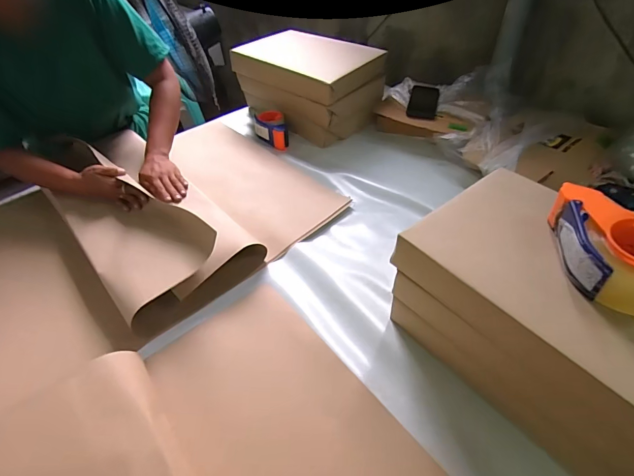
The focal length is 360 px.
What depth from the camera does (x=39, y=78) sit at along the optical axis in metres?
0.84

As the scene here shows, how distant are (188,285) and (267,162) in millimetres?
479

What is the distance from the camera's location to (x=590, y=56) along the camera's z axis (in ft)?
2.99

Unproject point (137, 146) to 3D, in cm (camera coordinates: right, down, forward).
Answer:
(-49.4, -25.2, 99.7)

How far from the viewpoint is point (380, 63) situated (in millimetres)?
1042

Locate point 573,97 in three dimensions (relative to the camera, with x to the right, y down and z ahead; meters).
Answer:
(0.715, -0.390, 0.993)

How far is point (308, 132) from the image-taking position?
1.08 m

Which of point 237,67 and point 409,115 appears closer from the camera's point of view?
point 409,115

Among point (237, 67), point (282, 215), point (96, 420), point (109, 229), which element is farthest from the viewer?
point (237, 67)

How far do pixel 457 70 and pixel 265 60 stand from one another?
2.160 ft

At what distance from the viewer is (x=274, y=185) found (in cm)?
92.6

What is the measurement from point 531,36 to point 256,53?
787mm

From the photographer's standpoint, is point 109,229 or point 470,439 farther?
point 109,229

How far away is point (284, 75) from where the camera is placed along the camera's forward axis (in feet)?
3.33

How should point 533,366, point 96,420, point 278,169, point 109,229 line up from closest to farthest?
point 533,366
point 96,420
point 109,229
point 278,169

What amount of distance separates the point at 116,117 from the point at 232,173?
1.140ft

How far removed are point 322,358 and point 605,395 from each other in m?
0.37

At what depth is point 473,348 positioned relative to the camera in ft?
1.59

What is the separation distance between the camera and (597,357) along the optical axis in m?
0.37

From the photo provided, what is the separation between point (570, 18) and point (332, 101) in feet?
2.09

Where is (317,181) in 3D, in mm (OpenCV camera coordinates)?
(1, -145, 929)

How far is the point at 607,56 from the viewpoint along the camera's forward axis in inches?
34.24

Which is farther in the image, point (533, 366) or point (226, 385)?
point (226, 385)
